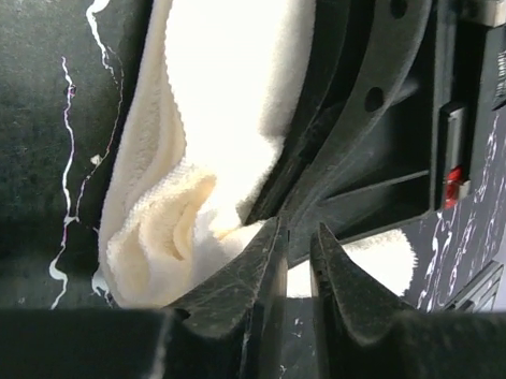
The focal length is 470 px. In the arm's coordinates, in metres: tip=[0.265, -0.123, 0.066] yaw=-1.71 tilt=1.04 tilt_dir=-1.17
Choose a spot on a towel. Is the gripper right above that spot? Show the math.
Towel: at (227, 46)
Going straight down, the gripper lands at: (217, 201)
Offset right in the picture: about 0.015 m
Offset up in the picture: about 0.053 m
Picture right, in the arm's axes = (cos(yaw), sin(yaw)) = (cos(-1.71), sin(-1.71)) = (-0.139, -0.990)
Picture up, in the arm's axes = (-sin(yaw), cos(yaw)) = (0.990, -0.139)
Move = offset right * picture right + offset up * picture up = 0.015 * (-0.139, -0.990) + 0.053 * (0.990, -0.139) = (0.050, -0.022) m
Target = tip + move = (0.265, -0.123) + (0.050, -0.022) = (0.315, -0.145) m
Distance to move = sqrt(0.050^2 + (-0.022)^2) = 0.055 m
Lined up (within 0.02 m)? 0.055 >= 0.02, so no
